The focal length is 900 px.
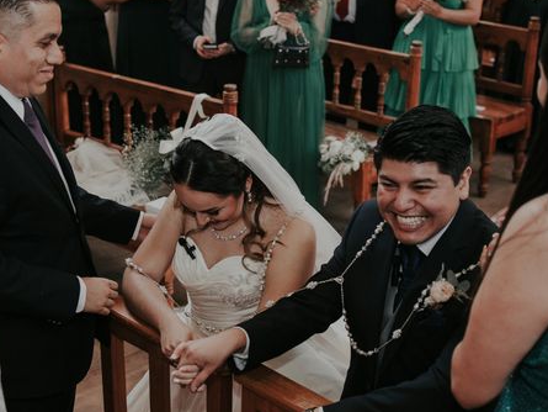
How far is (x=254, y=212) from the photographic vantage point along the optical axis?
2.86 meters

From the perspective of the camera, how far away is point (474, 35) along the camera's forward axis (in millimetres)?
6510

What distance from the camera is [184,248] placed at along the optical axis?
9.69 ft

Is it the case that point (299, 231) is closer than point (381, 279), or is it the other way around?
point (381, 279)

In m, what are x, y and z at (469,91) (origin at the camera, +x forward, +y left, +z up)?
(5.99, -1.30, 0.75)

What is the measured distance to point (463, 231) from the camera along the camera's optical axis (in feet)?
6.96

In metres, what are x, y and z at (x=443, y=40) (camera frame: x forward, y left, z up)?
(5.94, -1.11, 1.09)

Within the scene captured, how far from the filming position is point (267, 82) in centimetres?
546

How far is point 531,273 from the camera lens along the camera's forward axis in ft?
4.91

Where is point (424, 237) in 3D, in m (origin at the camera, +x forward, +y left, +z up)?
(2.13, -0.35, -0.07)

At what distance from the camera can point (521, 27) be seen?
671 cm

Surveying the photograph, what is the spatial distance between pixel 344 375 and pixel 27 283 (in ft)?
3.50

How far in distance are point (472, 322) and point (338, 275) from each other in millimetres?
751

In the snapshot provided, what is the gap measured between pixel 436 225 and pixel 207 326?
110 centimetres

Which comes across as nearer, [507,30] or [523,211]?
[523,211]

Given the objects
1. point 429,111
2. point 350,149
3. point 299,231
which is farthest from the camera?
point 350,149

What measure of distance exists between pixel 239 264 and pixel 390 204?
86 centimetres

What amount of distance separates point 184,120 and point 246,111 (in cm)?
86

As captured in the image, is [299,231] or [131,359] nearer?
[299,231]

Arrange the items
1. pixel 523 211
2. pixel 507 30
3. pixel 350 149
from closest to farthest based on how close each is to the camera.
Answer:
pixel 523 211 < pixel 350 149 < pixel 507 30

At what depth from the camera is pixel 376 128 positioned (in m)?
6.65

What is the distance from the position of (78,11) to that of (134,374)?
10.2 feet

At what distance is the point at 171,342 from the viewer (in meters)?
2.34
